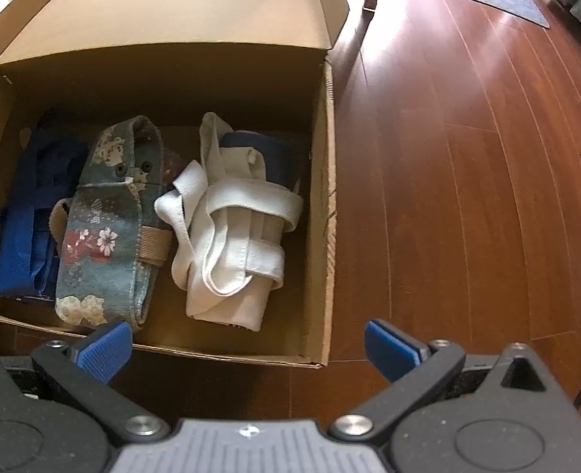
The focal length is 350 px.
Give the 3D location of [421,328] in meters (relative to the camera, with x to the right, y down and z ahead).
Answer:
(0.205, 0.141, 0.517)

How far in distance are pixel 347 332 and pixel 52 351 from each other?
0.47 meters

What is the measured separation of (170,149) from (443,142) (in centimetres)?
50.6

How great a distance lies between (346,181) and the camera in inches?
22.50

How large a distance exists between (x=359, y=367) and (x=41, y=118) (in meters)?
0.52

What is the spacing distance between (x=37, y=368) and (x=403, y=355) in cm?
10.1

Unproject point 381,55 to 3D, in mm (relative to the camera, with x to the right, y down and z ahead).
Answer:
(200, -376, 667)

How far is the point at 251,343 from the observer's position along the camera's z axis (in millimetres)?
309

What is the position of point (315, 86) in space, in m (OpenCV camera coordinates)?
(0.024, -0.130, 0.295)

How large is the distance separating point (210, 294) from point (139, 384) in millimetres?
293

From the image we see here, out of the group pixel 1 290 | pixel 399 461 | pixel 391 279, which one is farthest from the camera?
pixel 391 279

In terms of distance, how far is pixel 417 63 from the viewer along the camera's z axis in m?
0.67

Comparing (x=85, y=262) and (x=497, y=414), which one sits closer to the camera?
(x=497, y=414)

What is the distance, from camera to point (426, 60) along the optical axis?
67.7 cm

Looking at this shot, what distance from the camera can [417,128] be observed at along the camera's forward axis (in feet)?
2.03

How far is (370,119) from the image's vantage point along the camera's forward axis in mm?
613

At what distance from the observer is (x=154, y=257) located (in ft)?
0.95

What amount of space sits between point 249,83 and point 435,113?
0.48 m

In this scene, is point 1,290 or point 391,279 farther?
point 391,279

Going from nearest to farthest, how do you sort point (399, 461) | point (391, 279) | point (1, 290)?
point (399, 461), point (1, 290), point (391, 279)

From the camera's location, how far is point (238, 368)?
47.5 cm

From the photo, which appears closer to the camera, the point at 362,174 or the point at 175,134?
the point at 175,134

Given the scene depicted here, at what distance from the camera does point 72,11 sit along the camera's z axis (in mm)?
281
